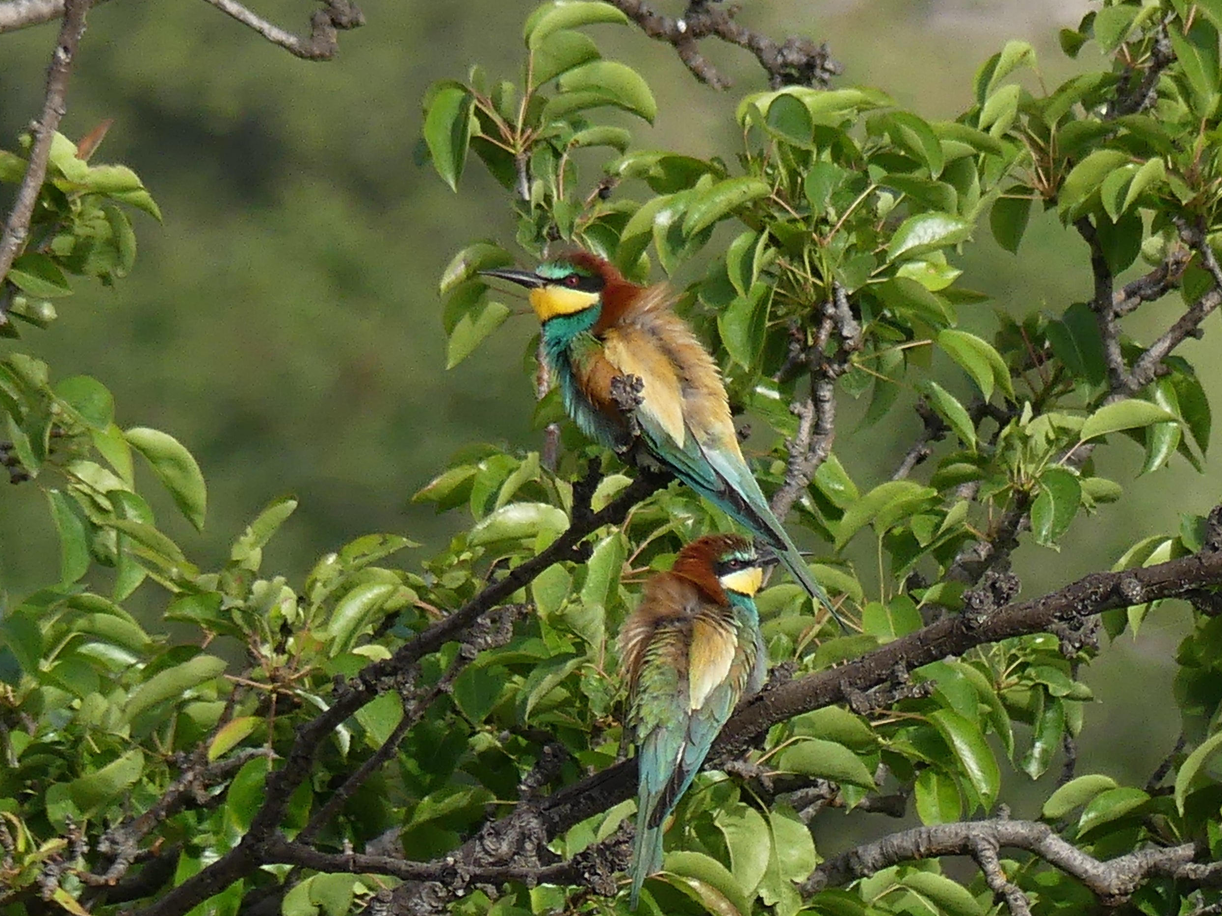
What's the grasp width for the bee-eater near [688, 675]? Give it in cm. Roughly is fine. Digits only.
7
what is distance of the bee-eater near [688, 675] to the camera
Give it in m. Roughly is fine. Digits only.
1.57
